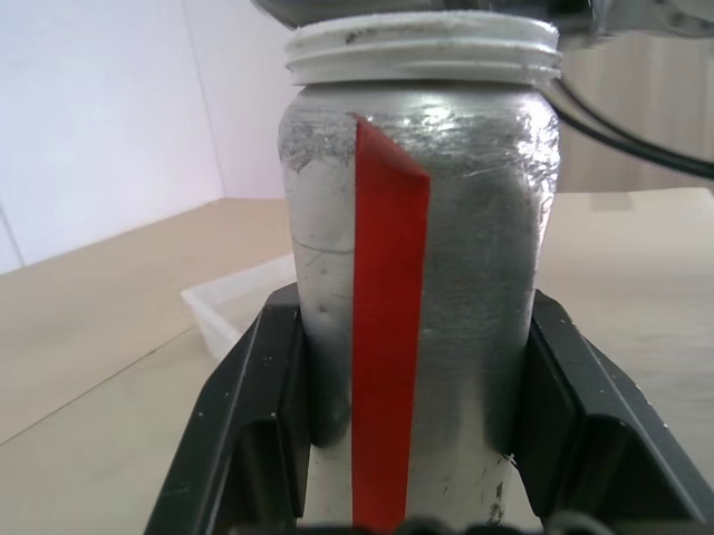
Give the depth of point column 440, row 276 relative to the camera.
Point column 440, row 276 sits about 6.1 cm away.
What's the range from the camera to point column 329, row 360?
7.1 cm from the camera.
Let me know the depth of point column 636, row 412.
About 6.0 cm from the camera.
